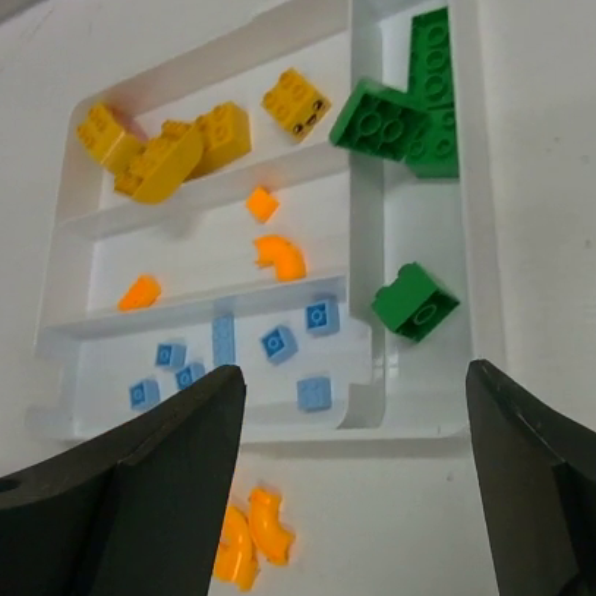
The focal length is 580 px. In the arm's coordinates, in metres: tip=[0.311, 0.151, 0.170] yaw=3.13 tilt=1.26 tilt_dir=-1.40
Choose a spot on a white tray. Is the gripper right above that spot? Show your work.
White tray: at (360, 215)
Where the gripper would land: (518, 430)
Gap right in the picture ≈ -0.063 m
Gap up in the picture ≈ 0.111 m
Picture right, in the arm's axes = (cos(yaw), sin(yaw)) = (cos(3.13), sin(3.13)) = (-1.000, 0.012)
Picture up, in the arm's axes = (-sin(yaw), cos(yaw)) = (-0.012, -1.000)
Move = gap right × picture right + gap up × picture up = -0.063 × (-1.000, 0.012) + 0.111 × (-0.012, -1.000) = (0.062, -0.112) m
Target = tip + move = (0.311, 0.151) + (0.062, -0.112) = (0.373, 0.039) m
Length of the move = √(0.062² + (-0.112)²) = 0.128 m
Lined up (within 0.02 m)? 0.128 ≥ 0.02, so no
